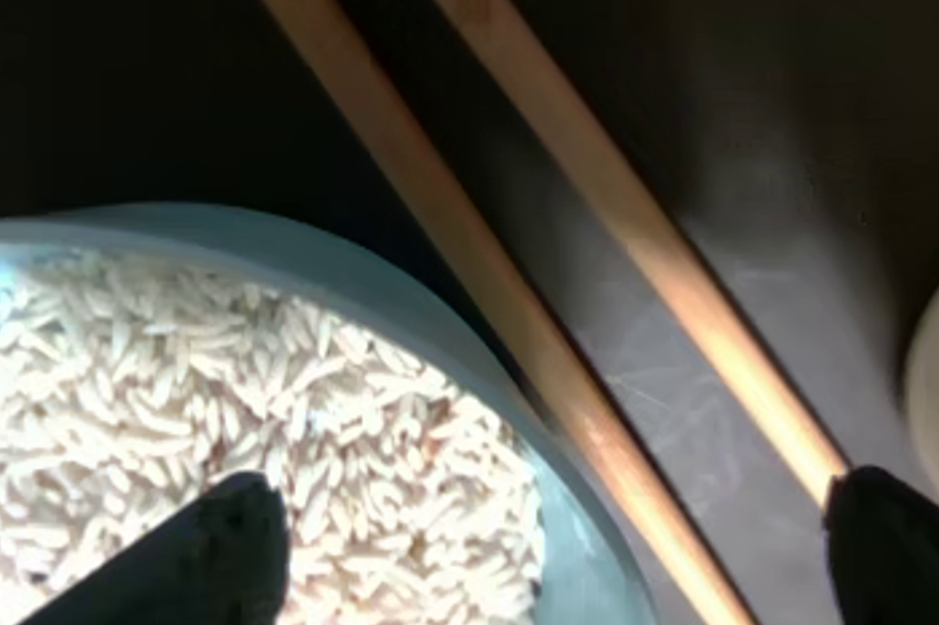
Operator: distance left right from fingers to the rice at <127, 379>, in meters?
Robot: 0.057m left.
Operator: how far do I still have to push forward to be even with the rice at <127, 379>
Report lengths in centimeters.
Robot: 2.5cm.
